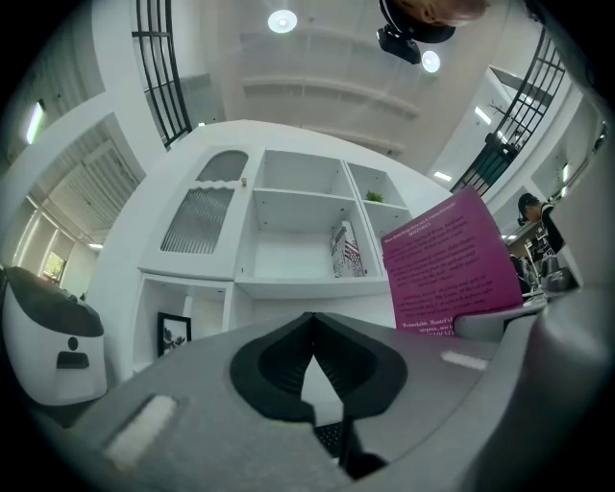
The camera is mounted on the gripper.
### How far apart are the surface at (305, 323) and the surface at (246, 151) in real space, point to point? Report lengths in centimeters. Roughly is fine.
73

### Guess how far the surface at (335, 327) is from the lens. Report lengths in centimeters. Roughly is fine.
8

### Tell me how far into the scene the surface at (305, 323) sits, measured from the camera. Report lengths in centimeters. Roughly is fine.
9

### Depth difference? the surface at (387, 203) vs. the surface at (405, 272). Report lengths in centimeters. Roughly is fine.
55

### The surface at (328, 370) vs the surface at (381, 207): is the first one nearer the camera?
Yes

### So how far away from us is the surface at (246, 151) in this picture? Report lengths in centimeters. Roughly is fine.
57

